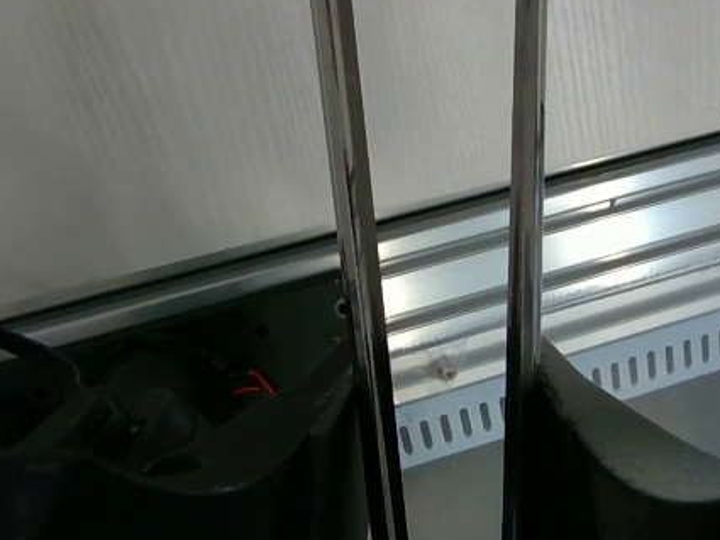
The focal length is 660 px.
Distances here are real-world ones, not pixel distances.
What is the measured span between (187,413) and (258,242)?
110 millimetres

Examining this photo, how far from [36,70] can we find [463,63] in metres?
0.174

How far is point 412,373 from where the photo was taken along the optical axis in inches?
13.16

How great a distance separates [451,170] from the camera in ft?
1.000

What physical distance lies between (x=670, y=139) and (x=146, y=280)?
0.257m

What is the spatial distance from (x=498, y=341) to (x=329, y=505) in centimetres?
26.8

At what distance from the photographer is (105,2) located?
268 millimetres

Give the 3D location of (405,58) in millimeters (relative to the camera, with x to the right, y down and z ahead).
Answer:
(20, -92, 286)

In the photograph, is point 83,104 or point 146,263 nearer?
point 83,104

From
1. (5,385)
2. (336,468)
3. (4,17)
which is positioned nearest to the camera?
(336,468)

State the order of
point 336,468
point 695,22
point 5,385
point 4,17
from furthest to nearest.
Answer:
point 5,385 > point 695,22 > point 4,17 > point 336,468

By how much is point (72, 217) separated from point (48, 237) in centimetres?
1.4

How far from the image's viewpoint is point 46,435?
0.667 feet

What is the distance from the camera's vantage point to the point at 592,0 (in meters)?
0.283

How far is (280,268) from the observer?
31.3 centimetres

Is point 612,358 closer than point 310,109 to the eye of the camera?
No

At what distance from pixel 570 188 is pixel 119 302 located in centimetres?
21.6

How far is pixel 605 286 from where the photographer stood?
1.085 feet

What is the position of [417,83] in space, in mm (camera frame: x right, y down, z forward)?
(26, -82, 290)

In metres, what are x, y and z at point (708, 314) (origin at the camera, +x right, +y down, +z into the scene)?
(0.191, 0.024, 0.342)

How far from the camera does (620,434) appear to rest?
82 millimetres

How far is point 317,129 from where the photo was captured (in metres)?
0.293

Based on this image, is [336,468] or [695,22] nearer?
[336,468]
